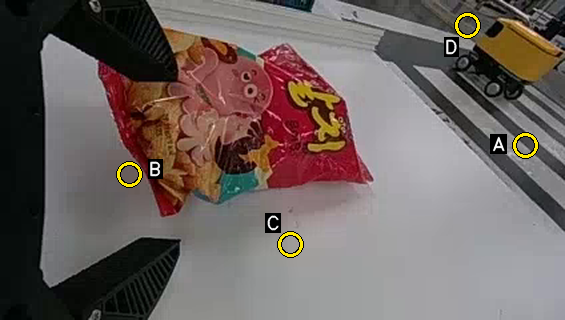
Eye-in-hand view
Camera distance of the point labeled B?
0.7 ft
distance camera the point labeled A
9.3 ft
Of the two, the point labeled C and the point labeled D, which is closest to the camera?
The point labeled C
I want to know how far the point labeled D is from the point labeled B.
23.0 ft
